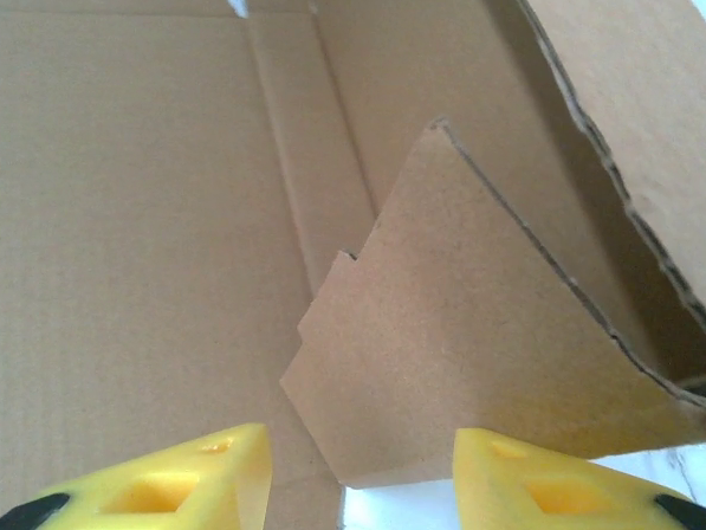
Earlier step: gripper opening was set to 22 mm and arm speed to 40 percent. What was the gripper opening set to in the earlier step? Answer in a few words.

22 mm

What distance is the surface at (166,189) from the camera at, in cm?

23.1 cm

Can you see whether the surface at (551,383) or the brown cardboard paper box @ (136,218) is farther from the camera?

the brown cardboard paper box @ (136,218)

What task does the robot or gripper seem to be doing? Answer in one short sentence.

It seems to be folding or opening the flaps of a box.

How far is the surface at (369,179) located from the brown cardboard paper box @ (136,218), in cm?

11.7 cm

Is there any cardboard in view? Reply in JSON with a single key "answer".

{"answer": "yes"}

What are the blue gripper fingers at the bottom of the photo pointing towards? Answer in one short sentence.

The gripper fingers are yellow, not blue, and they point towards a brown cardboard flap.

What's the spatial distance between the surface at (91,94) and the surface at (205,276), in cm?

12.1 cm

